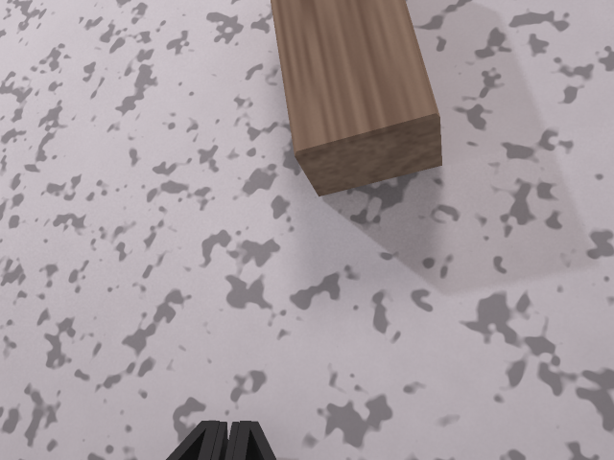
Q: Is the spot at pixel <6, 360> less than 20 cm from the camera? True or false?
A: true
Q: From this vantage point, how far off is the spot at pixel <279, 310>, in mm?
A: 121 mm
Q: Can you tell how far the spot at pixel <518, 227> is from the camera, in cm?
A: 11.3 cm
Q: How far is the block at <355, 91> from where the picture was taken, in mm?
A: 110 mm
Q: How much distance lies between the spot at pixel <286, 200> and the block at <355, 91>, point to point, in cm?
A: 3.5 cm
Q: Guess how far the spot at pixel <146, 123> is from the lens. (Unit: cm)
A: 15.4 cm
